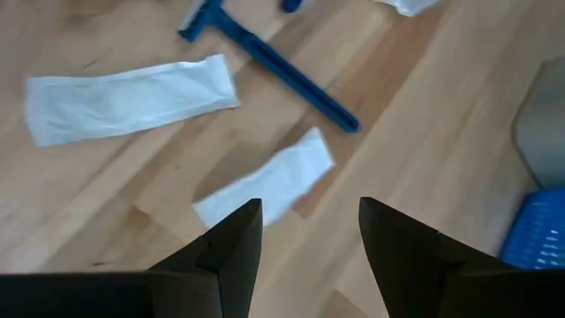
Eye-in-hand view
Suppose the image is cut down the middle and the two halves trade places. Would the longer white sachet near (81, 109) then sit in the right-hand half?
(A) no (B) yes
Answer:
B
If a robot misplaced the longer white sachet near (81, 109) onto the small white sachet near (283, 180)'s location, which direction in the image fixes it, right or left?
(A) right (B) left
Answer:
B
